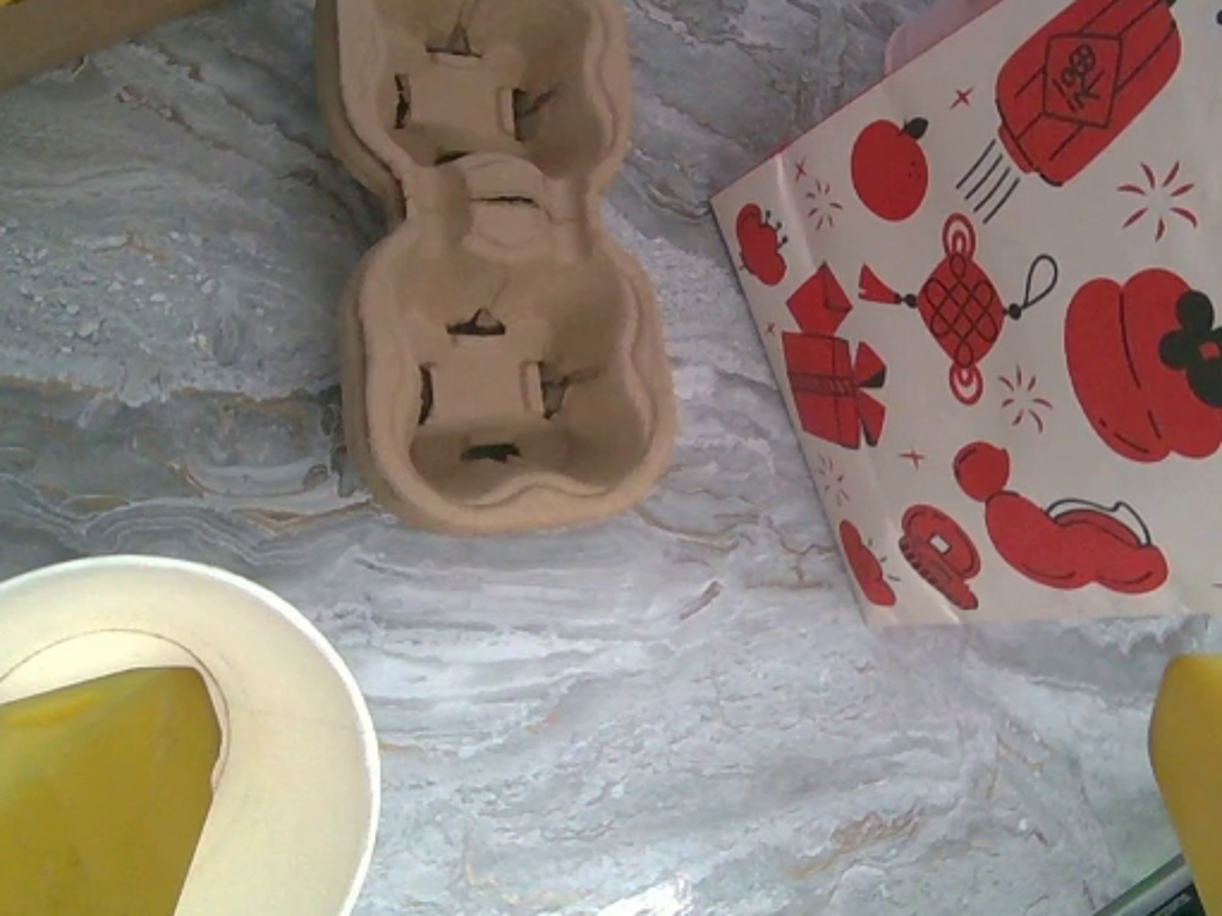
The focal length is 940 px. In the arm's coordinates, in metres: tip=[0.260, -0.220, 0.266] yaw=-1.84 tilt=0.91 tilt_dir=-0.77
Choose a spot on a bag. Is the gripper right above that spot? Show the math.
Bag: at (1079, 278)
Spot straight below the gripper: (270, 684)
Error right in the image ≈ 0.190 m
Error up in the image ≈ 0.117 m
Image right, in the arm's axes = (cos(yaw), sin(yaw)) = (cos(-1.84), sin(-1.84)) = (-0.266, -0.964)
Image up, in the arm's axes = (-sin(yaw), cos(yaw)) = (0.964, -0.266)
Move = error right * image right + error up * image up = 0.190 * (-0.266, -0.964) + 0.117 * (0.964, -0.266) = (0.062, -0.214) m
New position = tip + move = (0.260, -0.220) + (0.062, -0.214) = (0.322, -0.434) m
Length of the move = sqrt(0.062^2 + (-0.214)^2) = 0.223 m
Lined up (within 0.02 m)? 0.223 >= 0.02, so no
